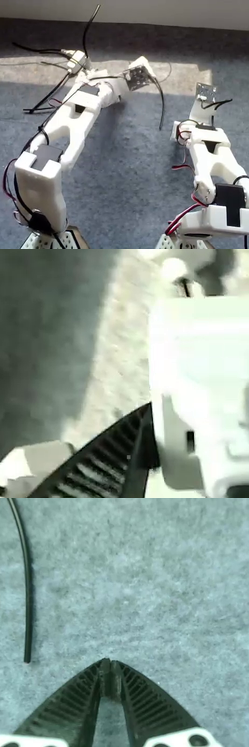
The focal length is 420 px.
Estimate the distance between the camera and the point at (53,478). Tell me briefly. Its depth is about 3.8 in.
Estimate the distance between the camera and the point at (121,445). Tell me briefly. Its depth is about 4.2 in.
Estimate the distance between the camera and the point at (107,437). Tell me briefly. Its depth is about 4.3 in.
